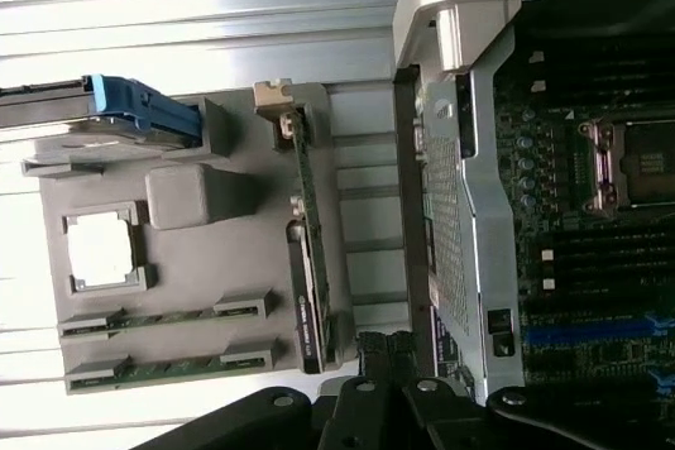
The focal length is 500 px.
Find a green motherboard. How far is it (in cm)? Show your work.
Position in the image: (635, 140)
Edges: (632, 38), (632, 417)
Size in the image = 417 - 38 = 379 px
True size ~ 27.2 cm
Distance from the camera = focal length * true size / size in the image = 500 * 27.2 / 379 = 35.9 cm
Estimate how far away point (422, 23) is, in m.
0.230
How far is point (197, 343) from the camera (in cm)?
36.1
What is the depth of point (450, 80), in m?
0.223
